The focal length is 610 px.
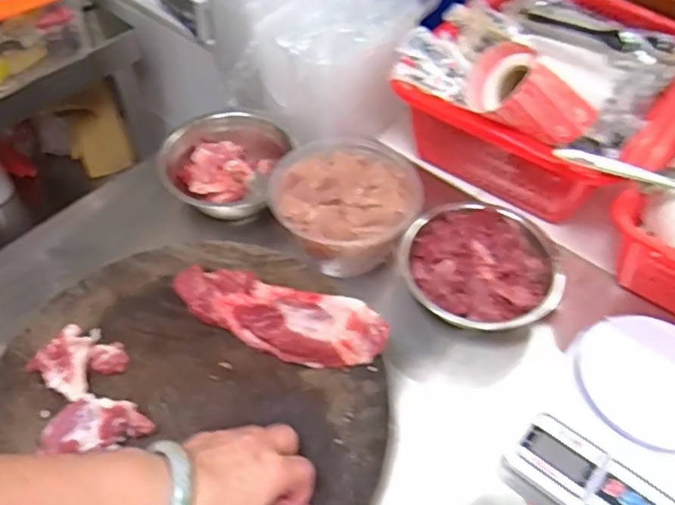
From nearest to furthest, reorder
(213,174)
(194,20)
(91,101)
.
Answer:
(213,174), (194,20), (91,101)

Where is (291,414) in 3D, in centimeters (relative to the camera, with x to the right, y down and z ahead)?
(-3.6, 12.9, 48.2)

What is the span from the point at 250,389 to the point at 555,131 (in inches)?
13.99

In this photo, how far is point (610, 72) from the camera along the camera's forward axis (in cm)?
61.9

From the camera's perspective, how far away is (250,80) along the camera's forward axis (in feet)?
2.33

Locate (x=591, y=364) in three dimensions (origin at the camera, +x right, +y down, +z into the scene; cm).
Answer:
(22.4, 9.9, 53.6)

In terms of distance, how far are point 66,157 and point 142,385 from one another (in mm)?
806

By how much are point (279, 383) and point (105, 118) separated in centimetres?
76.9

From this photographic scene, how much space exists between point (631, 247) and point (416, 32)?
1.010 feet

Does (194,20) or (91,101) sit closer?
(194,20)

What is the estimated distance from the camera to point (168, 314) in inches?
21.68

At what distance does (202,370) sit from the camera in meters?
0.51

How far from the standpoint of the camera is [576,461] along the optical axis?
48.5cm

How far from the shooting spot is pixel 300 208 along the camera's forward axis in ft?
1.89

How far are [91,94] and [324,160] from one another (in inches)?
24.54

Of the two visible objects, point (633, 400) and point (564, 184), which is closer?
point (633, 400)

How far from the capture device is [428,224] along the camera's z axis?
0.60 m

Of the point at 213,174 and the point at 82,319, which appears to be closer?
the point at 82,319

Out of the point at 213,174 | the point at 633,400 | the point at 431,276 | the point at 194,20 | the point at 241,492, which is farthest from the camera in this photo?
the point at 194,20

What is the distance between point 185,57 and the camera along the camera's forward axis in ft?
3.15

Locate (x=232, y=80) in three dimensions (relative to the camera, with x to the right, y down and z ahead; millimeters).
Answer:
(-123, -203, 713)

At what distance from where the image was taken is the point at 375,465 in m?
0.46

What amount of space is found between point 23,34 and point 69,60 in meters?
0.08
